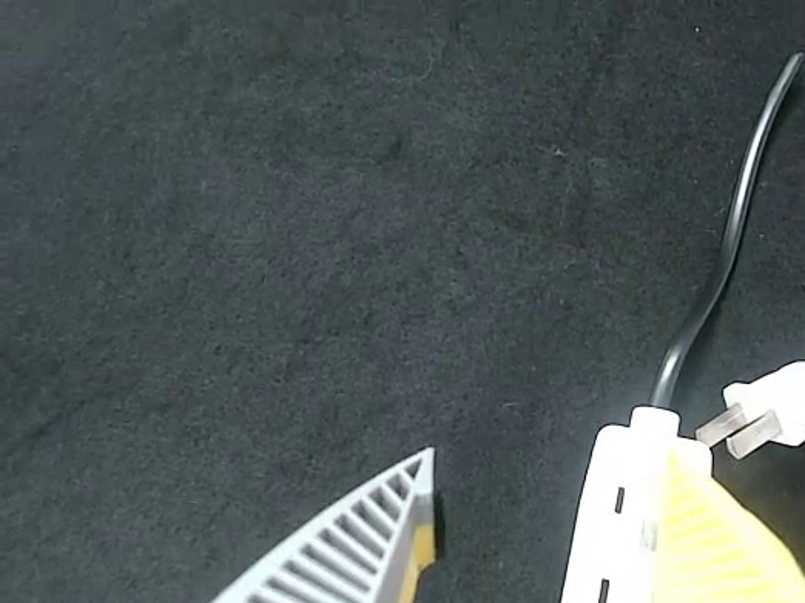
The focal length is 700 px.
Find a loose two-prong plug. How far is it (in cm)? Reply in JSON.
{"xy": [787, 401], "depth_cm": 17.2}
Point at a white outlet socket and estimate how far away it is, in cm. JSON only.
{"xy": [617, 526], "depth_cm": 16.0}
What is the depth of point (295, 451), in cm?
18.9
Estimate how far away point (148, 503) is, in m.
0.185
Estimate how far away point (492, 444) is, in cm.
18.7
